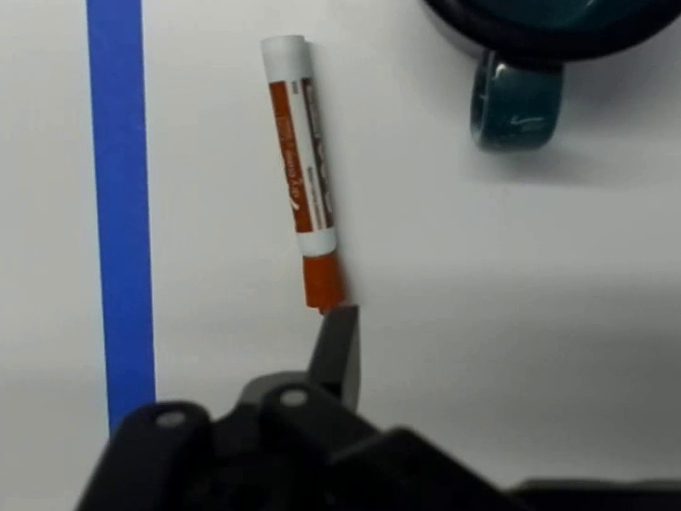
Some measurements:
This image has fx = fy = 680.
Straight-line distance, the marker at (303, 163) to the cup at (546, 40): 12.6cm.
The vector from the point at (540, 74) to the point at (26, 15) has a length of 22.4cm.
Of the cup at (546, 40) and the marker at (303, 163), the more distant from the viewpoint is the marker.
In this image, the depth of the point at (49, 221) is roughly 32.9cm.
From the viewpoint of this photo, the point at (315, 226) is 30.1cm away.
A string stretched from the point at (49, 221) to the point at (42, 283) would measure 3.1cm.
